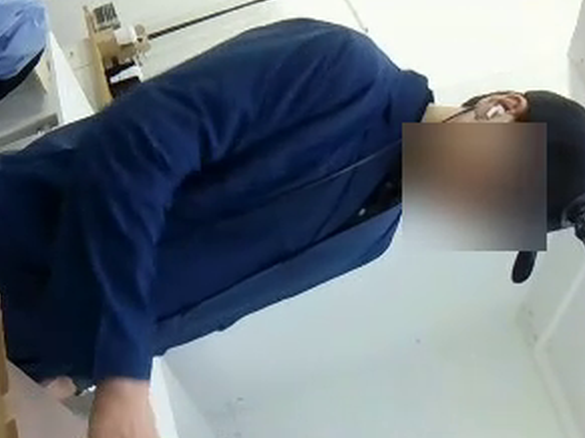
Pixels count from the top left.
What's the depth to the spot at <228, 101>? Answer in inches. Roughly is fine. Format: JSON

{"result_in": 31}

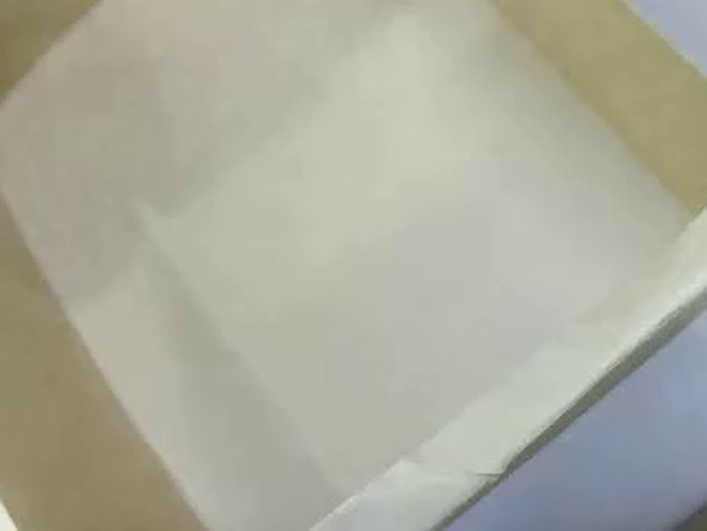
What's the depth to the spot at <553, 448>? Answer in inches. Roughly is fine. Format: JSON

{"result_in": 9}

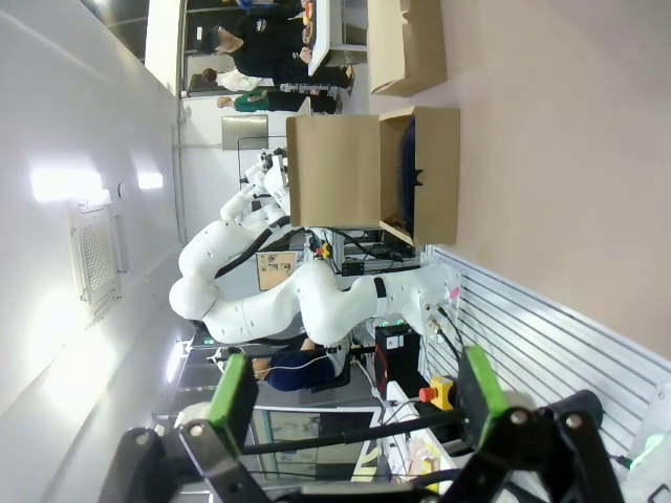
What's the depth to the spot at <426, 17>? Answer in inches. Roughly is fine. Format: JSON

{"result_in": 23}

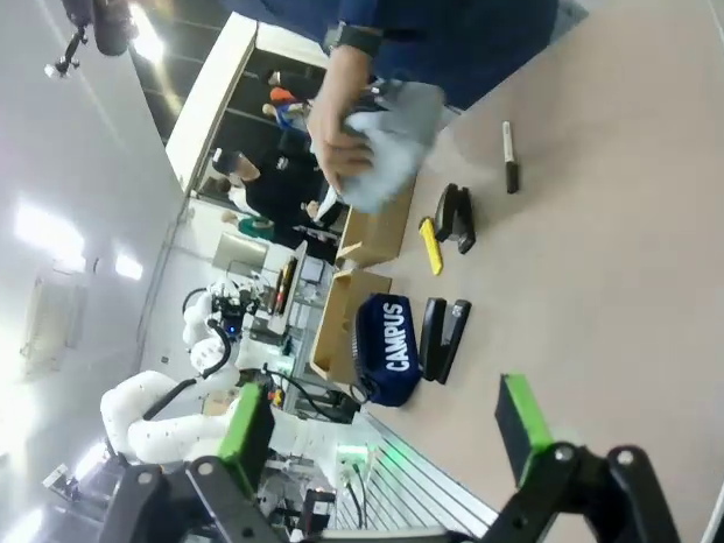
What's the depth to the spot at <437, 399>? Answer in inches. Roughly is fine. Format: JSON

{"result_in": 22}

